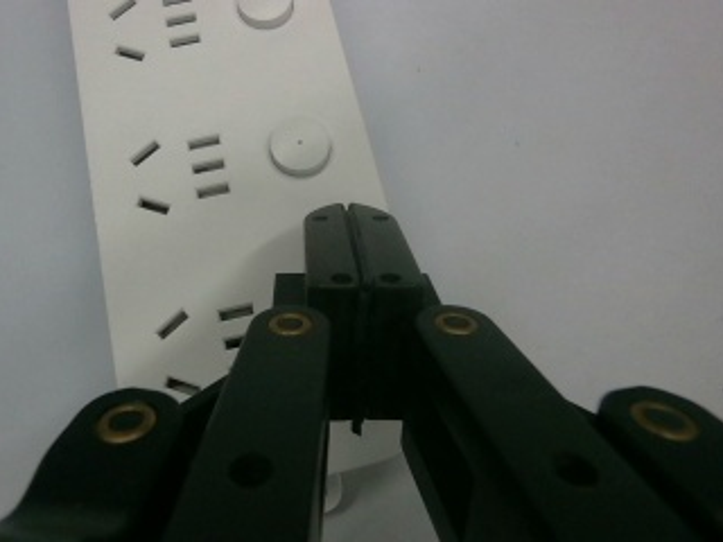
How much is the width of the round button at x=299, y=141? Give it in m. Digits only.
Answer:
0.015
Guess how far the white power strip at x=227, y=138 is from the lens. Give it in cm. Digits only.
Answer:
12.3
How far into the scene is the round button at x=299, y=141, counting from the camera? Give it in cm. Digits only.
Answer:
12.1
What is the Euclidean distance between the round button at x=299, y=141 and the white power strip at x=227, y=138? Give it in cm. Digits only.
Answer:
1.8
